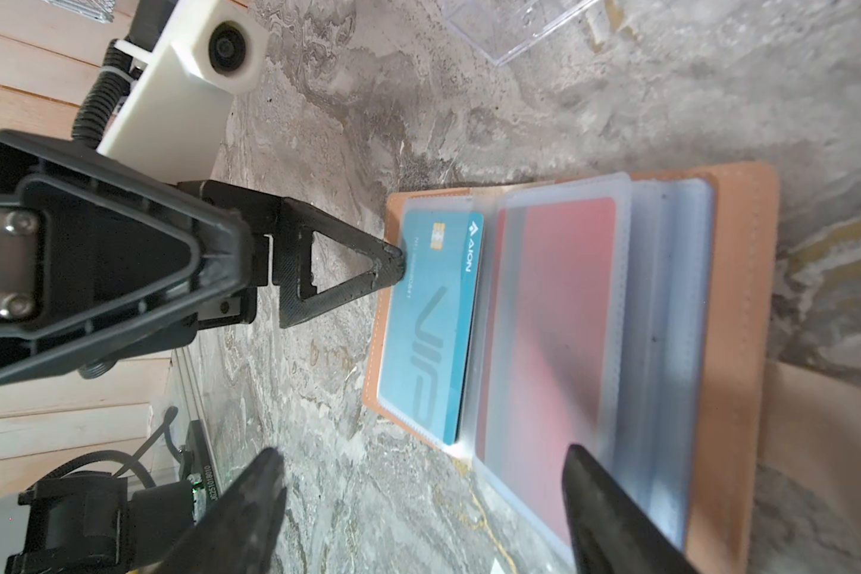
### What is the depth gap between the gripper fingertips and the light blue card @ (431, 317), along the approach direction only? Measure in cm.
7.9 centimeters

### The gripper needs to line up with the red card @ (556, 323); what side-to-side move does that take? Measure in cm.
right by 4.0 centimeters

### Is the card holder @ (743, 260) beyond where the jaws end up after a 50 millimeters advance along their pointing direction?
no

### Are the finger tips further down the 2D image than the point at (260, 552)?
no

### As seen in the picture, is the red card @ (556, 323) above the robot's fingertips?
yes

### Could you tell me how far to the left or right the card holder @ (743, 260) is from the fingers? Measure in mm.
right by 77 millimeters

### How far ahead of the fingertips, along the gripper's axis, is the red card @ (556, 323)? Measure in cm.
3.8 centimeters

